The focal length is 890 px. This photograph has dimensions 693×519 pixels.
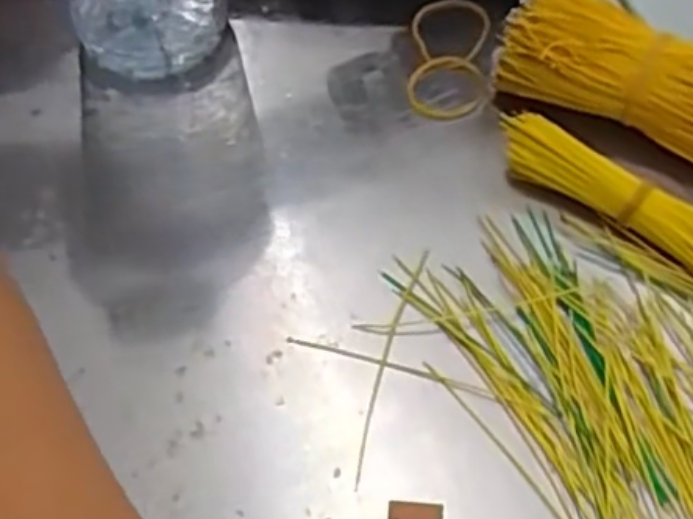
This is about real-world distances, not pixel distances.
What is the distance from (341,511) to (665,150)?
0.646 feet

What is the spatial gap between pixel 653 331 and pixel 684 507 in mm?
63

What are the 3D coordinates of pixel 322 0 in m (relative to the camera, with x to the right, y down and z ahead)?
(-0.010, -0.116, 0.418)

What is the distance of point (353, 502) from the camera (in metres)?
0.272

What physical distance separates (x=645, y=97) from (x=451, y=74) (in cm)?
8.4

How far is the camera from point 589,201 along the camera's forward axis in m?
0.330

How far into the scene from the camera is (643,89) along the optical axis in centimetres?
33.7

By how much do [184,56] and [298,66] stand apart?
0.063 meters

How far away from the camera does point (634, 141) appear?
0.357 meters

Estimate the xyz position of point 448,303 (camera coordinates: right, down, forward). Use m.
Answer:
(0.036, 0.016, 0.309)

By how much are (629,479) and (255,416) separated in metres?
0.122

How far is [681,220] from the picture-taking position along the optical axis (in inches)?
12.28

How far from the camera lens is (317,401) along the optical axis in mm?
292

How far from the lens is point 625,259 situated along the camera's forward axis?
12.52 inches

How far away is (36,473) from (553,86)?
23.5cm

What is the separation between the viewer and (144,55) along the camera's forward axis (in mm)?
383

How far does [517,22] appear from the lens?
1.139 feet

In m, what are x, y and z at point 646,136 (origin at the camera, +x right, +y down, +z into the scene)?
(0.121, -0.049, 0.354)
